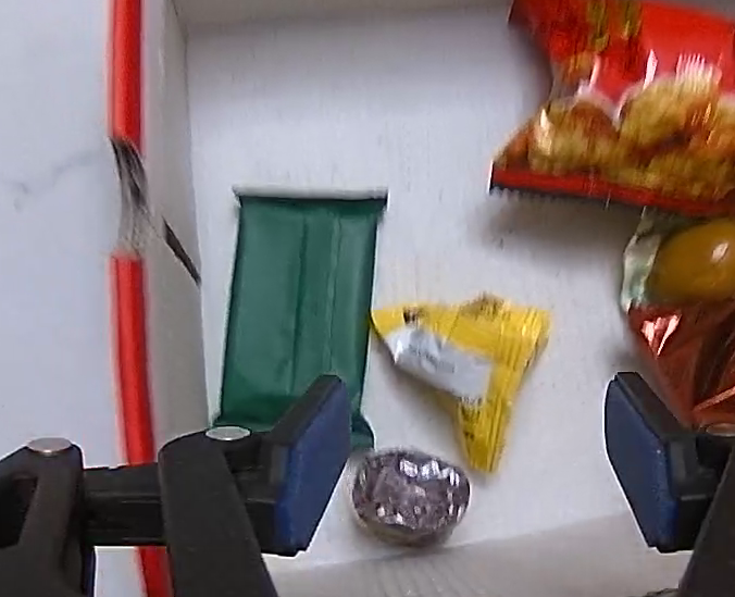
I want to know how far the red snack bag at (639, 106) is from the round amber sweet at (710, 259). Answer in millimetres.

distance from the red snack bag at (639, 106) to the round amber sweet at (710, 259) is roughly 64 millimetres

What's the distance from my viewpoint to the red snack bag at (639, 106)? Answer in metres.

The camera sees the red snack bag at (639, 106) at a depth of 0.25 metres.

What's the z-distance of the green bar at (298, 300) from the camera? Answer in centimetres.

Along the camera's viewing axis, the green bar at (298, 300) is 28 centimetres out.

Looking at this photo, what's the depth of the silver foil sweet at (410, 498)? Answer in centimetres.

The silver foil sweet at (410, 498) sits 25 centimetres from the camera.

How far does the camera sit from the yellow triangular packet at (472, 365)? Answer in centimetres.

Measured from the camera, the yellow triangular packet at (472, 365) is 25 centimetres away.

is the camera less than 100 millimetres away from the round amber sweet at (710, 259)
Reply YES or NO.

NO

